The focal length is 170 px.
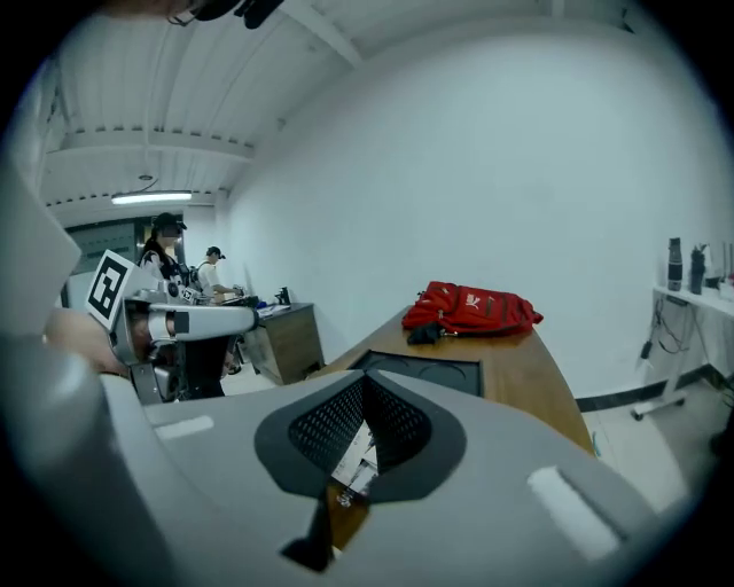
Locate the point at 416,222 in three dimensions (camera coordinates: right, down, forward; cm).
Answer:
(27.0, -37.5, 90.5)

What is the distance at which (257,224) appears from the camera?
73.95 inches

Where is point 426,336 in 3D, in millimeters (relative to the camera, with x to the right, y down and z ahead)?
(188, 149, 536)

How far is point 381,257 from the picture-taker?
106.8 centimetres

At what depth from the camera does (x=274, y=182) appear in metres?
1.55

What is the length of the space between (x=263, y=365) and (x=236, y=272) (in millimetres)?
1990

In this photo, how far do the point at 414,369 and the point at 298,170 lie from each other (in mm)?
1752

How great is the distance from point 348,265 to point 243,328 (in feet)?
3.63

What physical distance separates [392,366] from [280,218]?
70.98 inches

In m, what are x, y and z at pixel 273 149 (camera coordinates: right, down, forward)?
(-1.064, -1.589, 1.487)

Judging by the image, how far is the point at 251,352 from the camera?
1595mm

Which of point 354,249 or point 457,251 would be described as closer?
point 457,251

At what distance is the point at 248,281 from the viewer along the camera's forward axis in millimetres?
2341

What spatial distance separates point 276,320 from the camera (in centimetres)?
125.5

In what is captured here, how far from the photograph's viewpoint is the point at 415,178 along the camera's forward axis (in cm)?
84.8

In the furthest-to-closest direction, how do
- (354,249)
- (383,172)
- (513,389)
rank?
(354,249) > (383,172) > (513,389)

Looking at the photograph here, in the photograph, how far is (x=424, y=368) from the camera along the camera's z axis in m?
0.30

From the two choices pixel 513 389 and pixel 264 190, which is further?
pixel 264 190

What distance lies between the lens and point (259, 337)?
1.32 metres

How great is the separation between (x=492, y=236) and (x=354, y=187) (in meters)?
0.89

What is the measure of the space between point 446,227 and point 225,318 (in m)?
0.95

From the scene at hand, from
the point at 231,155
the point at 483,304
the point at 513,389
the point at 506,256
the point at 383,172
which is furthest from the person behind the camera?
the point at 231,155
